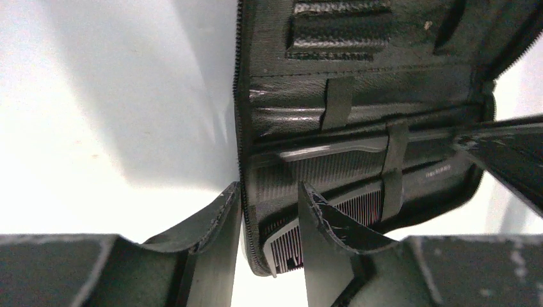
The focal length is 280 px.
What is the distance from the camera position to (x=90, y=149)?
11.7 centimetres

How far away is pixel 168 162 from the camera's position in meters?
0.133

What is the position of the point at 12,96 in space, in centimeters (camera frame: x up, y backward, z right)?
(2.1, -10.1, -9.6)

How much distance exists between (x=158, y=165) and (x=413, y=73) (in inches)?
6.28

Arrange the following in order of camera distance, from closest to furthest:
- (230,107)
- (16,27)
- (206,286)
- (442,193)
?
(206,286) → (16,27) → (230,107) → (442,193)

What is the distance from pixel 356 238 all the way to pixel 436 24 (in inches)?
6.00

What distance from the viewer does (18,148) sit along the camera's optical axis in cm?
10.6

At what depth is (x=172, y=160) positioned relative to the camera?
134 millimetres

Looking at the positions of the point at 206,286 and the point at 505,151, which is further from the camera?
the point at 505,151

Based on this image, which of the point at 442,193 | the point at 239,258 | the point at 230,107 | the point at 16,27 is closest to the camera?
the point at 16,27

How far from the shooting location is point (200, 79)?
0.129 metres

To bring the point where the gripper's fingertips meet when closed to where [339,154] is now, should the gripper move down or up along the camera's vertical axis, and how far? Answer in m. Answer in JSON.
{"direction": "up", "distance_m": 0.019}

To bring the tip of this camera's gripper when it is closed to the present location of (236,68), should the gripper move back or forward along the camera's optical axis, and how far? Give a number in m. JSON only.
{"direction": "back", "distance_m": 0.020}

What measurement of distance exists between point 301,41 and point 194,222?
92 millimetres

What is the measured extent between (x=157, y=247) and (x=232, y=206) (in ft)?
0.146

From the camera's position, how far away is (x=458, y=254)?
0.033 meters

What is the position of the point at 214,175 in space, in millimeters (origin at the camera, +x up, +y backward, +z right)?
(-11, -146, -31)

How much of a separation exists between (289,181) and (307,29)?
0.260ft

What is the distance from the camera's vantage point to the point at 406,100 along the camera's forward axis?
18.0 cm

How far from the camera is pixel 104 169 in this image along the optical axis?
12.1 centimetres

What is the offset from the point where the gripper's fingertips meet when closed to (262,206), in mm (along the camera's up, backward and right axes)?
(-10, -4, -5)

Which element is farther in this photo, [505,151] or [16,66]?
[505,151]

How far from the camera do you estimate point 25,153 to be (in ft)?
0.352

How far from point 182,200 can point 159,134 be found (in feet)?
0.120

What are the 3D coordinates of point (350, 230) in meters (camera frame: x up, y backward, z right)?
(-0.023, -0.081, 0.023)

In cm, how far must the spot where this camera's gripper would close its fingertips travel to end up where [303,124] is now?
3.9

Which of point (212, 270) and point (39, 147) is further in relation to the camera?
point (39, 147)
